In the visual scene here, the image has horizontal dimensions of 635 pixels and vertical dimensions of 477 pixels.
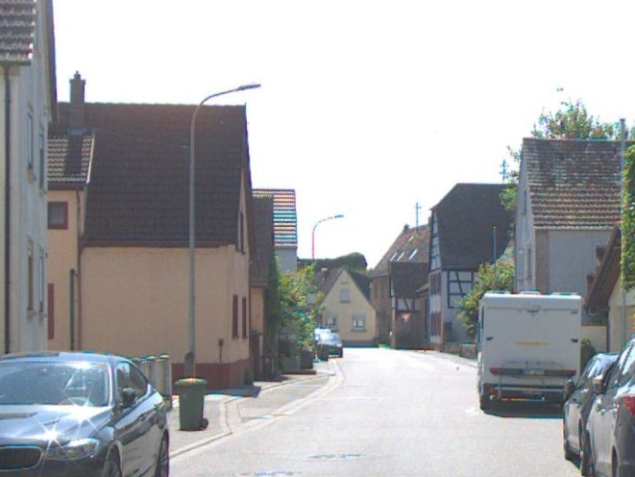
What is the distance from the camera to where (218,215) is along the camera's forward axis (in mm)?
50153

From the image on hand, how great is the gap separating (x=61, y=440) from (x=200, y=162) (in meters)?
38.5

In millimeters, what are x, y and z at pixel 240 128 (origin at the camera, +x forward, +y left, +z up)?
(52684, 2564, 3513)

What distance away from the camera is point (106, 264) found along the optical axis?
4947cm

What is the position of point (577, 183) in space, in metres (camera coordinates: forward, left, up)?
(67.43, -11.38, 2.30)

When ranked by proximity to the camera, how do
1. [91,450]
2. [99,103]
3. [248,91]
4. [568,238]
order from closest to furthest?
[91,450], [248,91], [99,103], [568,238]

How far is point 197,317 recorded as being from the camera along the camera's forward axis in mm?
49486

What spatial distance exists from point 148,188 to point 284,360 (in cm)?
1893

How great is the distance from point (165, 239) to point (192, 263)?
652 cm

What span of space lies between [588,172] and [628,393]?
185 feet

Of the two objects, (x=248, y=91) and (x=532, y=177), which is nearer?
(x=248, y=91)

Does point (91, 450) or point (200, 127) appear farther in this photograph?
point (200, 127)

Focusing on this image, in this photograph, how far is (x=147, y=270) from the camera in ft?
162

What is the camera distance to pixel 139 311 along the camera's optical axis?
49.5 m

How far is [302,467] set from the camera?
67.0 feet

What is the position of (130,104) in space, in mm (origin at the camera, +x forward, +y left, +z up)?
(52985, 6260, 4253)

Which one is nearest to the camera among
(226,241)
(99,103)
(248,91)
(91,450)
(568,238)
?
(91,450)

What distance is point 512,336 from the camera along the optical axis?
35865 mm

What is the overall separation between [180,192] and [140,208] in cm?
142

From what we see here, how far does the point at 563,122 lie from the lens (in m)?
74.1

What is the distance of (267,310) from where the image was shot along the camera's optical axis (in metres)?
61.6

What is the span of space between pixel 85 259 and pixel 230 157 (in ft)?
19.4

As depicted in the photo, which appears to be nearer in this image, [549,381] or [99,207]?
[549,381]
